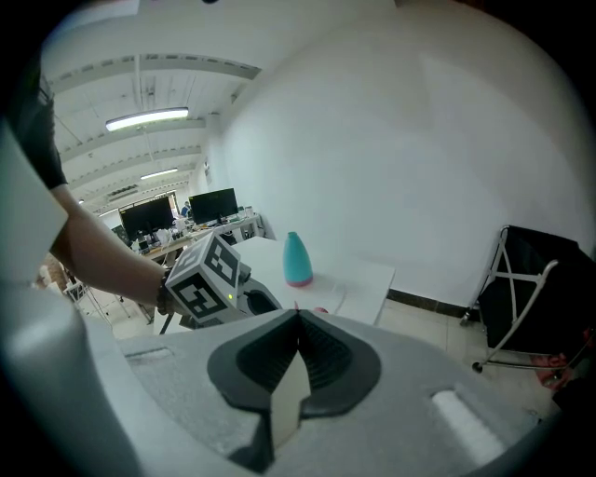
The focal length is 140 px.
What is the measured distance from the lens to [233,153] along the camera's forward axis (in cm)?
200.6

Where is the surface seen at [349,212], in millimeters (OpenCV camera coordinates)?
(419, -225, 1123)

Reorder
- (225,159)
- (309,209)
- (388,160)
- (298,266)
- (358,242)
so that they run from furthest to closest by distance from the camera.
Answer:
(225,159), (309,209), (358,242), (388,160), (298,266)

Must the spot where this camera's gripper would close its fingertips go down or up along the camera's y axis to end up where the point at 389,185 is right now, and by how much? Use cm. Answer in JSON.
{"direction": "up", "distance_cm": 42.4}

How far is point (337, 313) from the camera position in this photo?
26.5cm

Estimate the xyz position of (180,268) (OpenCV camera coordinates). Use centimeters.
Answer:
(-13.6, 3.3, 13.2)

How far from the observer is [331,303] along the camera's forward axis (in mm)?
294

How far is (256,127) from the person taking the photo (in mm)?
1464

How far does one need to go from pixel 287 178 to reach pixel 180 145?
3.632 metres

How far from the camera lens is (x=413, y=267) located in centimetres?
89.8

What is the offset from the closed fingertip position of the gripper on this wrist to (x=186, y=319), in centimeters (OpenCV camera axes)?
(-18.3, 8.1, 7.6)

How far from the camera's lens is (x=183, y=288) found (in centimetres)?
12.4

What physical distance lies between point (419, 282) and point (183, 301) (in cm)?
134.5

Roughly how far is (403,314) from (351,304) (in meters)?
1.120

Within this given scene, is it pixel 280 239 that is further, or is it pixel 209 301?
pixel 280 239

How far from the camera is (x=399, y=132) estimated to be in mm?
659

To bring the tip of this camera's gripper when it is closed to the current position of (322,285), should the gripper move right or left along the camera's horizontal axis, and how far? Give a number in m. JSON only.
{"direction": "right", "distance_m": 0.069}

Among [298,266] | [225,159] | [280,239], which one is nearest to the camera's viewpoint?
[298,266]

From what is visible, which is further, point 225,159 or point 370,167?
point 225,159

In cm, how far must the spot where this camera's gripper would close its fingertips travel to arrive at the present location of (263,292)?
14.7

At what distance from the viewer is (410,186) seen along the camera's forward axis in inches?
29.51

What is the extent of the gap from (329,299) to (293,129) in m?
1.479

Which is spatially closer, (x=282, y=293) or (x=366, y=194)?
(x=282, y=293)

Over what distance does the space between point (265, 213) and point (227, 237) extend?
0.709m

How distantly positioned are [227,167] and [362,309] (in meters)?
2.889

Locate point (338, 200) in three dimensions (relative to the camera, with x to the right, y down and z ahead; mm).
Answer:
(333, -332, 1150)

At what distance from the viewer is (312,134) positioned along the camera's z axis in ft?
3.493
